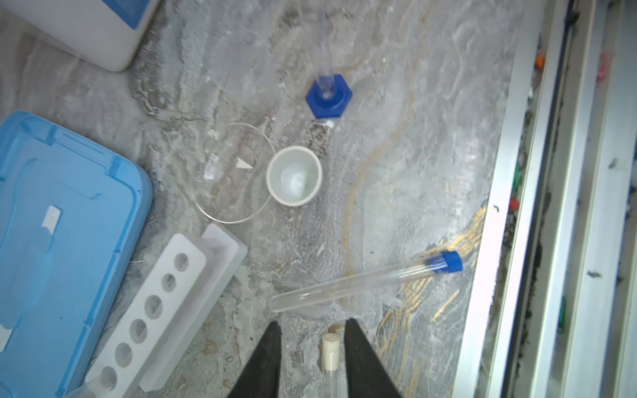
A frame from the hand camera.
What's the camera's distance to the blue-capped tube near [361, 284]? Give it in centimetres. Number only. 19.3
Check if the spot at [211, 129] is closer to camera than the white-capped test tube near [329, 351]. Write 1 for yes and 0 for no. 0
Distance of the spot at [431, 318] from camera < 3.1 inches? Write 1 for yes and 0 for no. 0
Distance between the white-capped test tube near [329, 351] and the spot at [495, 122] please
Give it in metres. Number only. 0.223
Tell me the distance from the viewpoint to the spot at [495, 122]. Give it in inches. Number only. 7.3
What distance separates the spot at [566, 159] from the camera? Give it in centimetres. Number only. 17.6
